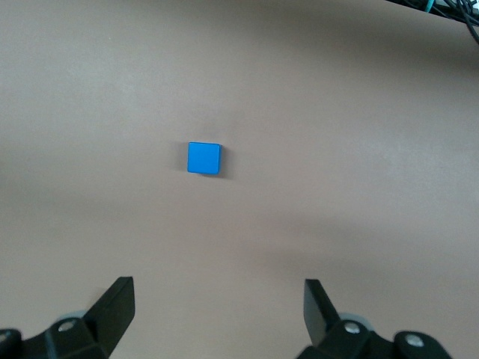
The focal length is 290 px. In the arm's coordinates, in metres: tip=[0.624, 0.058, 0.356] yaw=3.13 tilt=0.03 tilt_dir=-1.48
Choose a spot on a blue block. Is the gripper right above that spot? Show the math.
Blue block: pixel (203, 155)
Spot straight below the gripper: (234, 196)
Error right in the picture: about -0.046 m
Error up in the picture: about 0.073 m
Picture right, in the arm's axes = (cos(yaw), sin(yaw)) = (cos(3.13), sin(3.13)) = (-1.000, 0.012)
Picture up, in the arm's axes = (-sin(yaw), cos(yaw)) = (-0.012, -1.000)
Move = error right * picture right + error up * picture up = -0.046 * (-1.000, 0.012) + 0.073 * (-0.012, -1.000) = (0.045, -0.074) m
Target = tip + move = (0.624, 0.058) + (0.045, -0.074) = (0.669, -0.016) m
Length of the move = sqrt(0.045^2 + (-0.074)^2) = 0.087 m
Lined up (within 0.02 m)? 0.087 >= 0.02, so no
